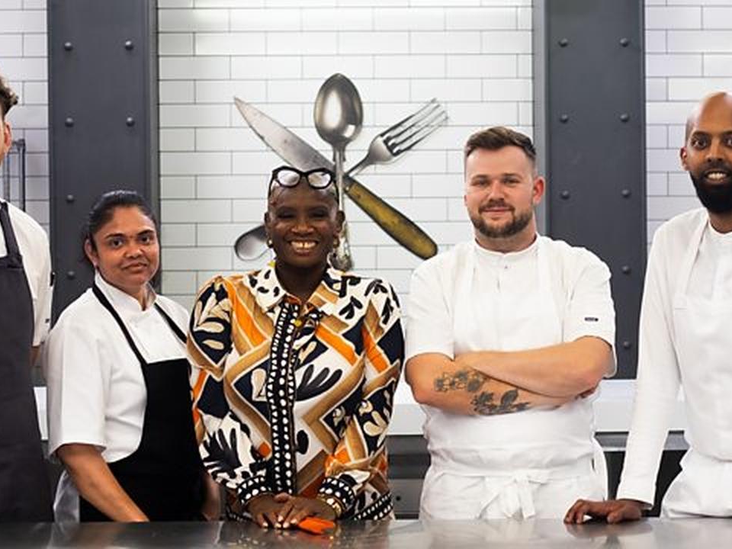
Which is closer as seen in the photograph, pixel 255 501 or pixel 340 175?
pixel 255 501

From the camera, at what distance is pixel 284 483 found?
2772 mm

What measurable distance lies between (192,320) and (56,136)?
2658 mm

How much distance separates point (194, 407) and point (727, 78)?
3804mm

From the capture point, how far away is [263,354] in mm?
2805

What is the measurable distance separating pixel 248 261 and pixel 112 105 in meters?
0.96

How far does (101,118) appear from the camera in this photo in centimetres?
532

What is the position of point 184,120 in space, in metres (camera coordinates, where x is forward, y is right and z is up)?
(5.82, -0.83, 0.71)

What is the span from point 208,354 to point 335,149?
3.06 meters

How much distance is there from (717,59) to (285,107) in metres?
1.99

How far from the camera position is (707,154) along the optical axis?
273 centimetres

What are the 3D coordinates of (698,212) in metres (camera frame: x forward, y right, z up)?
(2.94, 0.77, 0.14)

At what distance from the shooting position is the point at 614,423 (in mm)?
4146

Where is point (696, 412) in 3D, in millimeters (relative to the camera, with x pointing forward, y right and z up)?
(2833, 736, -308)

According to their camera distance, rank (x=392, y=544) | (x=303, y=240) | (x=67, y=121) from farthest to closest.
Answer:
1. (x=67, y=121)
2. (x=303, y=240)
3. (x=392, y=544)

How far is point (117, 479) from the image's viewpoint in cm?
303

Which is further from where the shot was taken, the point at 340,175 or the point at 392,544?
the point at 340,175

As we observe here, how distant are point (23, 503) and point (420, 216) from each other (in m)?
3.19

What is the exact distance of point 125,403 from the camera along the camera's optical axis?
3.04 metres

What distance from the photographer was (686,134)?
2759 millimetres

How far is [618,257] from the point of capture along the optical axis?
532 centimetres

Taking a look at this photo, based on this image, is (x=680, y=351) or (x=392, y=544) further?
(x=680, y=351)

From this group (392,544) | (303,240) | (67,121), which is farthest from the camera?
(67,121)
